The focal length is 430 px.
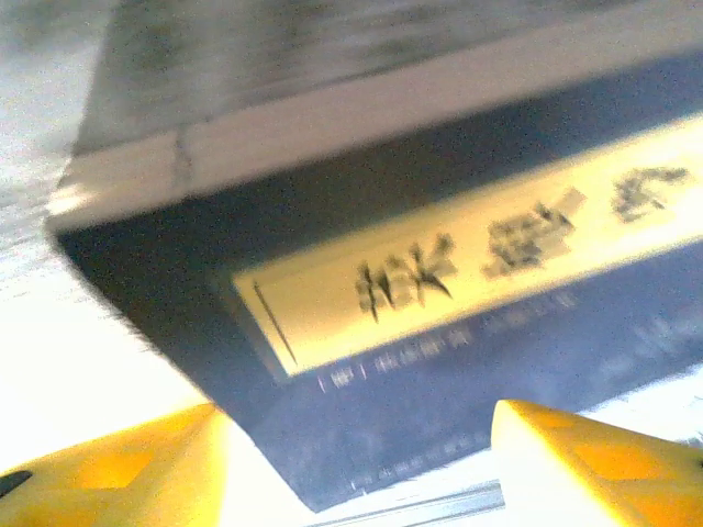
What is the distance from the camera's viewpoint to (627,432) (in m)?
0.072

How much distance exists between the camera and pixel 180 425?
7.9 cm

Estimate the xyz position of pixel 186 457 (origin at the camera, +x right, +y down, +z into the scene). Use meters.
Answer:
(-0.028, 0.032, 0.070)

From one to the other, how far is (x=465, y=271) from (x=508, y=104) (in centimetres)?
2.8

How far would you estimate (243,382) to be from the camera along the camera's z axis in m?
0.077

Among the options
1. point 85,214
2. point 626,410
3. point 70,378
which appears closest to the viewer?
point 85,214

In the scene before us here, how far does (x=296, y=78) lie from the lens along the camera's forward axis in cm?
5.5

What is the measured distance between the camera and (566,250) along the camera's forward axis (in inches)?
2.93

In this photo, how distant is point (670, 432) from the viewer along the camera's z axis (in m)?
0.233

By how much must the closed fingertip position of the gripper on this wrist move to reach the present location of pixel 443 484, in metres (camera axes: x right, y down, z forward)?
(0.035, 0.059, 0.086)

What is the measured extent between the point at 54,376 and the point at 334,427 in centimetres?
5.6

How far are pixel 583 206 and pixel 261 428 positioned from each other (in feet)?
0.243

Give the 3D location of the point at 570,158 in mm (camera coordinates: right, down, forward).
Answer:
(31, -15, 61)

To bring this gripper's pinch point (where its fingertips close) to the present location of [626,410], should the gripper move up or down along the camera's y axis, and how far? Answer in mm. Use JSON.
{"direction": "down", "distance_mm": 30}

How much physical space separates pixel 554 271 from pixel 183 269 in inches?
2.46

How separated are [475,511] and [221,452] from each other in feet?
0.593

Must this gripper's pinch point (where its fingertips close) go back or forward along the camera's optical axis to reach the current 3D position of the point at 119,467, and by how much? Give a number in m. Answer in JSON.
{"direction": "back", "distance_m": 0.022}

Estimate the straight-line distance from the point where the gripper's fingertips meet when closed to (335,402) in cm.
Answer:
0.9

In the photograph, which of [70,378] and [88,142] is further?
[70,378]

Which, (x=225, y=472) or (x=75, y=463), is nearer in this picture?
(x=75, y=463)

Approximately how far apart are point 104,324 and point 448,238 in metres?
0.060

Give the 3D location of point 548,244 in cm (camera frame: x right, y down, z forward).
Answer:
(3.3, -0.3, 7.2)

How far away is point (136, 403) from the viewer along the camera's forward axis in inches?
3.53

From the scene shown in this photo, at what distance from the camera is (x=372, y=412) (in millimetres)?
96

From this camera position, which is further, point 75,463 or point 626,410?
point 626,410

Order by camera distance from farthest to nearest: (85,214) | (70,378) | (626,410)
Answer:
(626,410) → (70,378) → (85,214)

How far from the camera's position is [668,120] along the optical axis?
0.200 ft
